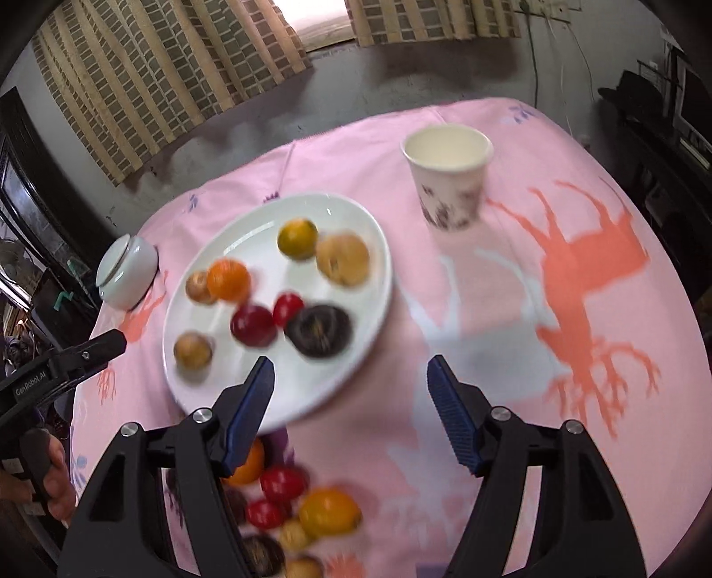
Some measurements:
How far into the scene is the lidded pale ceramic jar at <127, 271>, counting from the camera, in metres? 0.33 m
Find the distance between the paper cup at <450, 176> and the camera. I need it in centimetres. 17 cm
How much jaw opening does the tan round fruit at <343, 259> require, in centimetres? 4 cm
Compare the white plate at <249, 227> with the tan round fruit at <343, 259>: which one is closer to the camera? The tan round fruit
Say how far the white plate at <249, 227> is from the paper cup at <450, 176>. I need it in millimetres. 239 mm
